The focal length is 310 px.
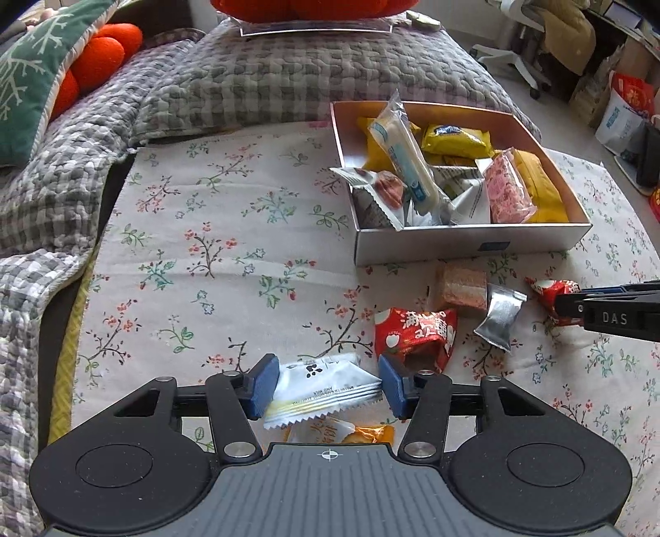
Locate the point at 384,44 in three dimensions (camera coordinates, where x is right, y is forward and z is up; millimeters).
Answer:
(79, 344, 352)

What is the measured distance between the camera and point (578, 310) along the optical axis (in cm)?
17.6

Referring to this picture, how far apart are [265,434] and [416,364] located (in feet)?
0.377

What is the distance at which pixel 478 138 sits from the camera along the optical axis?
291mm

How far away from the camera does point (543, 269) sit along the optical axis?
0.252 metres

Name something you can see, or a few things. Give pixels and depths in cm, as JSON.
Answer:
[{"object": "orange packet", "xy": [363, 434], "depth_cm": 18.1}, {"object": "floral cloth", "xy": [215, 231], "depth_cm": 26.7}, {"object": "silver packet", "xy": [499, 314], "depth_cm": 21.1}, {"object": "box", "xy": [470, 244], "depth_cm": 23.5}, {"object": "red packet", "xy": [549, 289], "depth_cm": 21.6}, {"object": "white snack packet", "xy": [326, 397], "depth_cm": 13.0}]

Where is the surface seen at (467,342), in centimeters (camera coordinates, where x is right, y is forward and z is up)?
(10.8, 22.3, -4.4)

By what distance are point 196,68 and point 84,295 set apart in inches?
12.45

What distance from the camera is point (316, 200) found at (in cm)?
28.7

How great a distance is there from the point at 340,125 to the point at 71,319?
0.353 meters

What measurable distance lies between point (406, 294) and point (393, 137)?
0.421 feet

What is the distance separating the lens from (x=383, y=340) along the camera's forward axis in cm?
21.1

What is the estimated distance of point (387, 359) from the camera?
127 millimetres

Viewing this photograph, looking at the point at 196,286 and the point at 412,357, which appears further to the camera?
the point at 196,286

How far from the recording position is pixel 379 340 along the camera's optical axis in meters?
0.216

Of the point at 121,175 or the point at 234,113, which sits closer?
the point at 121,175

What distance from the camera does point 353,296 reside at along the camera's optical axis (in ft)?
0.792

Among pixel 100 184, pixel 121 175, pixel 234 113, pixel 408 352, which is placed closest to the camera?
pixel 408 352
